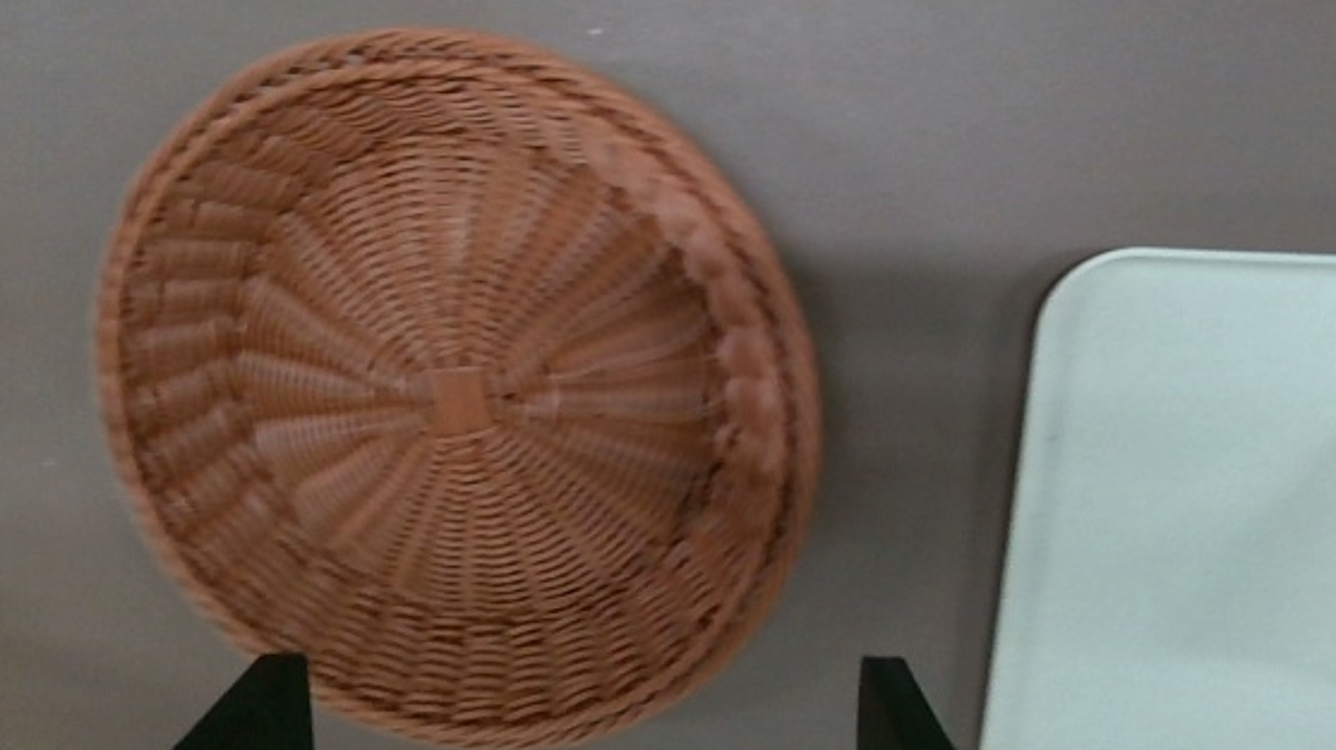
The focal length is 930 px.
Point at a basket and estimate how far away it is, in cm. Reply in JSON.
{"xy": [459, 398], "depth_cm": 39.8}
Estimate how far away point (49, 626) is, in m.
0.485
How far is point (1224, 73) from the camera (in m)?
0.335
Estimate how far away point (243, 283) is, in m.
0.399
